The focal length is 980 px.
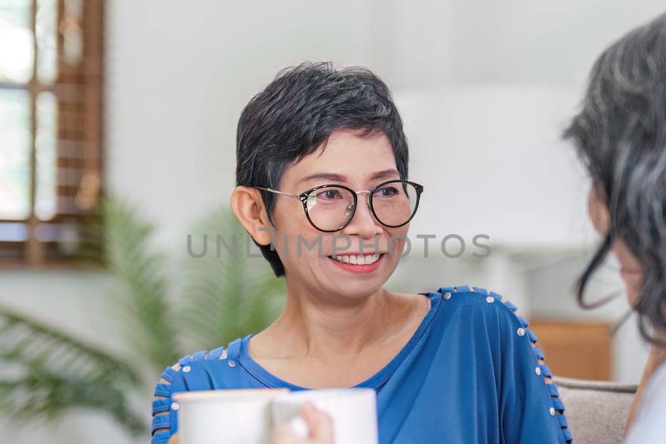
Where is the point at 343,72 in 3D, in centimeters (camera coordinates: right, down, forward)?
(1, -20, 133)

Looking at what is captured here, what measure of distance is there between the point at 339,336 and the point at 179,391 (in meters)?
0.24

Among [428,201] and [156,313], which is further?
[156,313]

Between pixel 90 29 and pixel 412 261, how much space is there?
149 centimetres

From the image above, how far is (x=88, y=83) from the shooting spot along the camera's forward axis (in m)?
3.52

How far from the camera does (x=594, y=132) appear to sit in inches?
34.1

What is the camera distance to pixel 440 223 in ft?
8.71

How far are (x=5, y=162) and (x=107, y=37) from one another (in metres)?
0.59

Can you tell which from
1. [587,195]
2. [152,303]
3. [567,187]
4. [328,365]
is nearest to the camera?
[587,195]

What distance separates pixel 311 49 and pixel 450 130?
1.32m

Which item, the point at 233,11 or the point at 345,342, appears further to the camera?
the point at 233,11

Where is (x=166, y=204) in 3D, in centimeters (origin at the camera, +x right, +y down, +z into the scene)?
(-62, -7, 364)

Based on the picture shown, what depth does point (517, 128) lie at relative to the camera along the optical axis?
2.63 m

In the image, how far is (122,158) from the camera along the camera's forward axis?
11.8 ft

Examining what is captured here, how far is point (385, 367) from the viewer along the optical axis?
134 centimetres

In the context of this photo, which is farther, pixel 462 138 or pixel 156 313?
pixel 156 313

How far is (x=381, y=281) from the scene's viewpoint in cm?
131

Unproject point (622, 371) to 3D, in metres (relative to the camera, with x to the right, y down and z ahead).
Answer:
(0.90, 0.46, 3.02)

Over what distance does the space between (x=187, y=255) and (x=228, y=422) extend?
276 centimetres

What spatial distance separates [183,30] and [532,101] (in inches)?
61.5

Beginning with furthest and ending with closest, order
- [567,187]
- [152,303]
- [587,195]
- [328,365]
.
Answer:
[152,303] > [567,187] > [328,365] > [587,195]

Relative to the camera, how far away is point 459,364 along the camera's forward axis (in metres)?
1.33

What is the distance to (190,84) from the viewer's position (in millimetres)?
3678
